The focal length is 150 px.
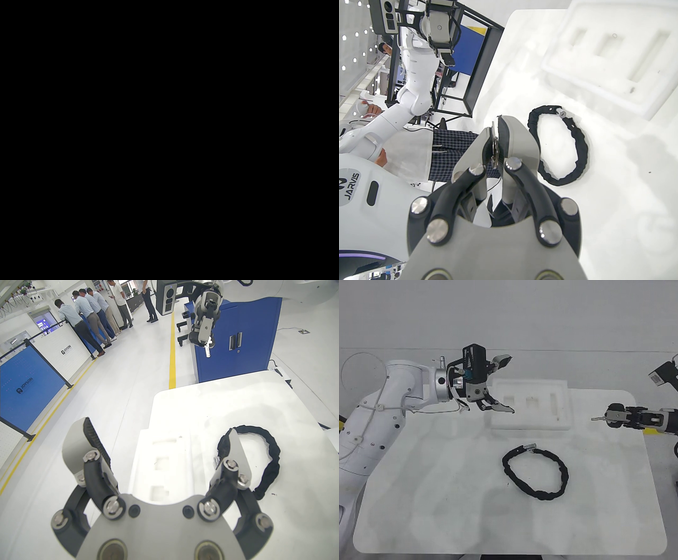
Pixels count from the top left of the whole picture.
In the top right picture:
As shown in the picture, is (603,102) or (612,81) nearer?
(612,81)

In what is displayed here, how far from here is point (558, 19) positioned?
44.5 cm

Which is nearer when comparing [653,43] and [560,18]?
[653,43]

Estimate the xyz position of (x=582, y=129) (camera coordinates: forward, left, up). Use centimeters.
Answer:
(37.9, -18.2, 2.5)

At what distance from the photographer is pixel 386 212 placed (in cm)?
35.5

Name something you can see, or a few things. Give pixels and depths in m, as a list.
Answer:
- key [493,143]: 0.118 m

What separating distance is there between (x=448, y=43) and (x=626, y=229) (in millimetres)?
525

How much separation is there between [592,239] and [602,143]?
0.706 ft

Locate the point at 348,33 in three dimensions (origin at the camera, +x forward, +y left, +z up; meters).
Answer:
(3.711, 4.942, 3.253)

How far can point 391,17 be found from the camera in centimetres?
23.6

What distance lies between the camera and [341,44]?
3.631m

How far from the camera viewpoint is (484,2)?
84.96 inches

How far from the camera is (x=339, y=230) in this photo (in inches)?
10.21

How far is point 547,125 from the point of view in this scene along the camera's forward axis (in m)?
0.464

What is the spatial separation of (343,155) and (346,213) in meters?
0.179

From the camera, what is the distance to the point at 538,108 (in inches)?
18.56

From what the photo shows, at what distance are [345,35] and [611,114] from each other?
6.880 m

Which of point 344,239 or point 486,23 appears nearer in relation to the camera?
point 344,239
